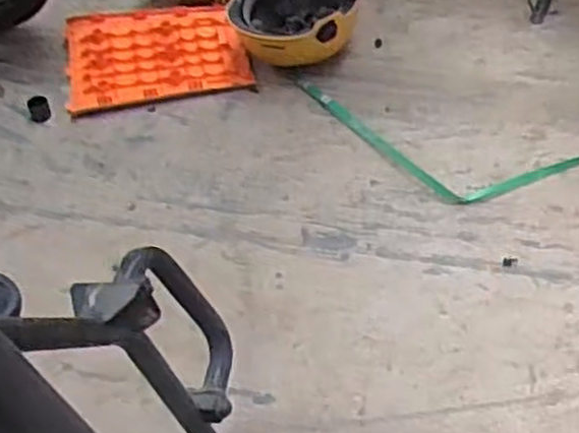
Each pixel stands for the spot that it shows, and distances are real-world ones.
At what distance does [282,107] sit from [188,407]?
2.831ft

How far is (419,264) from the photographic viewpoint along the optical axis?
1.145m

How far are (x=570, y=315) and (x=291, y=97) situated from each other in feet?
2.058

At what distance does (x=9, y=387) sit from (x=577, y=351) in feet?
2.700

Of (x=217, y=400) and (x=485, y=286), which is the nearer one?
(x=217, y=400)

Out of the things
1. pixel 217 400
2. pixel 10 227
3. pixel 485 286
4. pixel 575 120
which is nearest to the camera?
pixel 217 400

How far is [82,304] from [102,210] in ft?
2.441

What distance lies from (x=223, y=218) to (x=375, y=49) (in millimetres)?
517

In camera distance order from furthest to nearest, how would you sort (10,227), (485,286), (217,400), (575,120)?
(575,120), (10,227), (485,286), (217,400)

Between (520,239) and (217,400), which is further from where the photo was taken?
(520,239)

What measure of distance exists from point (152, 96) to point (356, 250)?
0.519 m

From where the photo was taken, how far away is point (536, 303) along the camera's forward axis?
42.83 inches

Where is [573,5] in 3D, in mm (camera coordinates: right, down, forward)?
(611, -455, 1667)

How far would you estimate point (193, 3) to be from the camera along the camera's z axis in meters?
1.594

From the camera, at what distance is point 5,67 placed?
5.097 ft

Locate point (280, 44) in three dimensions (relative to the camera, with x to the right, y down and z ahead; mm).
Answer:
(-16, -309, 1422)

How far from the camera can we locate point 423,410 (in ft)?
3.235

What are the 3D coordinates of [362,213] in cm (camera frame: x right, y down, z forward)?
(11.5, -0.4, 122.8)

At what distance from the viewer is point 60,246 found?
3.910 feet

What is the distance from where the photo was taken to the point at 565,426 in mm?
955

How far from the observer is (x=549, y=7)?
166.1 cm

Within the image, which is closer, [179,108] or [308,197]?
[308,197]

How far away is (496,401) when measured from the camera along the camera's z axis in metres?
0.988
